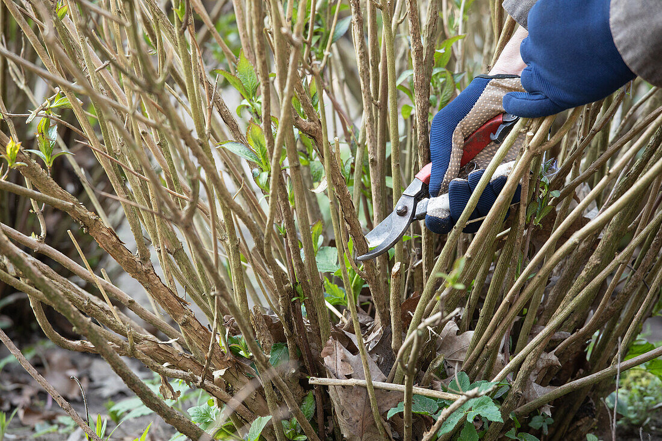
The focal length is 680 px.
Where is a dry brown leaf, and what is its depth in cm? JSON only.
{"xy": [355, 396], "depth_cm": 63.9}
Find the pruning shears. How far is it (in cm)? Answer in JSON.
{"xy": [419, 189], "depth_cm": 64.3}
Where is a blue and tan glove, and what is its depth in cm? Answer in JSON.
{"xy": [451, 153], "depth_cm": 63.2}
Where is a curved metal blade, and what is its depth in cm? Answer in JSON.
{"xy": [390, 229], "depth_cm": 64.0}
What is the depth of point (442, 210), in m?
0.608
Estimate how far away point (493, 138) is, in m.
0.631
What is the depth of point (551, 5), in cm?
53.6
